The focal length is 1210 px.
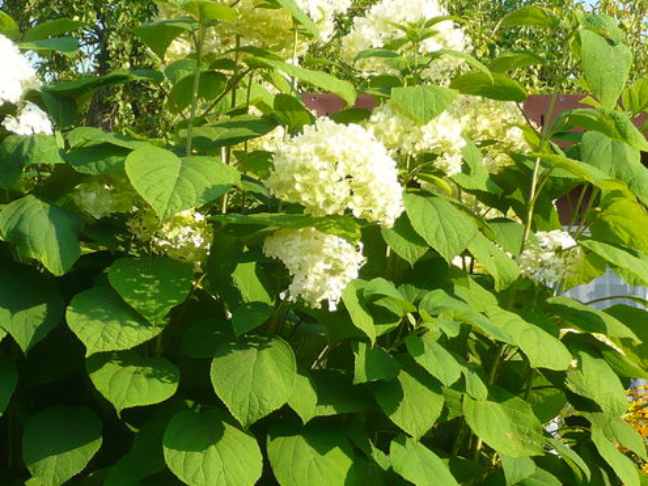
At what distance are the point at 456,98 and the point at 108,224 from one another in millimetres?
665

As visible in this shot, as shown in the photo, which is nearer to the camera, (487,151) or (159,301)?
(159,301)

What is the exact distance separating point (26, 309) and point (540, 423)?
93 cm

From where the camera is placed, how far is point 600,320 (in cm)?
216

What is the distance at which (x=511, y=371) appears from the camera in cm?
233

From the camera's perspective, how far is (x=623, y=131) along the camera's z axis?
237 centimetres

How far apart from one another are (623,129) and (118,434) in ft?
3.64

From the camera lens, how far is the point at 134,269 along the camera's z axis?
6.33 ft

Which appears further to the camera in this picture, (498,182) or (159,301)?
(498,182)

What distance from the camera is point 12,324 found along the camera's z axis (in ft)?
6.07

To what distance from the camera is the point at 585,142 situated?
2.35 meters

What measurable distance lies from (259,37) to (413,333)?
661 millimetres

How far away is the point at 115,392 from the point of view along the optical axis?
6.00 feet

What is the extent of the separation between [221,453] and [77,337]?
0.30 meters

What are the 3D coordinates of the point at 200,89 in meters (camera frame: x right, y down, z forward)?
(-0.24, -0.30, 2.37)

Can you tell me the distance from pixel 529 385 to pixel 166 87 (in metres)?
1.14

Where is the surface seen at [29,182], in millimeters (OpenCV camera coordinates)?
(-542, -112, 2210)

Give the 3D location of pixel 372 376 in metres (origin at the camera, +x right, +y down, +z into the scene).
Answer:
(0.08, 0.21, 1.90)

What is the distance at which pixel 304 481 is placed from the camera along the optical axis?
6.05 ft

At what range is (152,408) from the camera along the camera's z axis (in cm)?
205

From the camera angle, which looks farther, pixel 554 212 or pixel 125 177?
pixel 554 212
